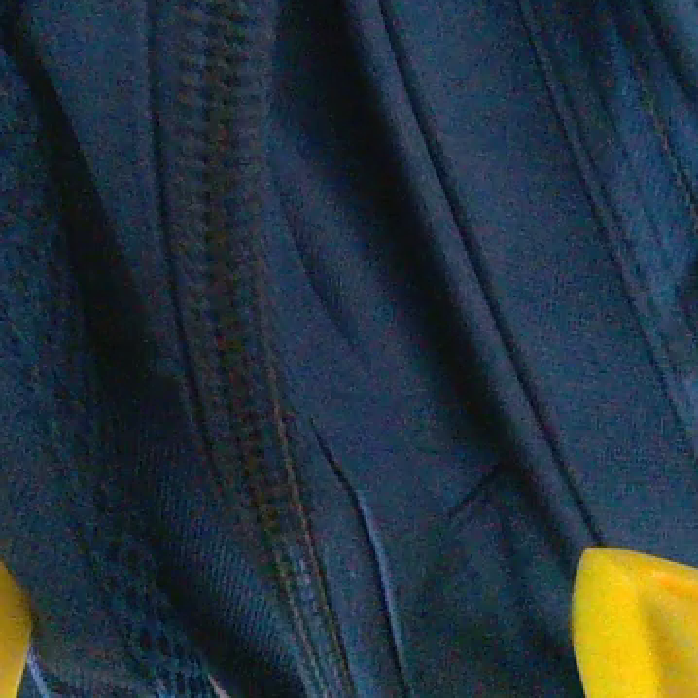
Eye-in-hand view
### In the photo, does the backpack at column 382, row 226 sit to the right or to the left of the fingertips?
Right.

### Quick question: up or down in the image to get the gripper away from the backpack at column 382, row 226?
Down.

